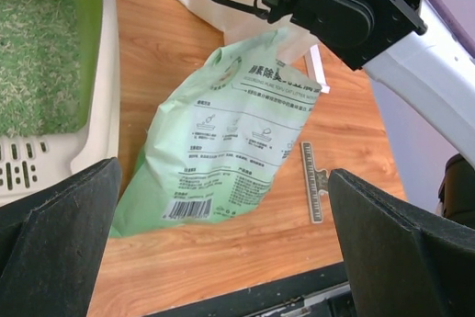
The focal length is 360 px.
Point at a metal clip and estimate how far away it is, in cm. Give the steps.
Position in the image: (313, 181)
Opposite edges: (312, 145), (322, 221)
Size in pixels = √((322 − 312)² + (221 − 145)²) = 77 px
Actual size ≈ 14.5 cm
Depth = focal length × actual size ÷ size in pixels = 360 × 14.5 ÷ 77 = 67.8 cm
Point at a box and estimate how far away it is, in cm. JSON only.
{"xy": [100, 135], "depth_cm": 35.1}
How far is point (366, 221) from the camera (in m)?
0.110
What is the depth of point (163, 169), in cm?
38.3
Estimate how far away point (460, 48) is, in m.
0.261
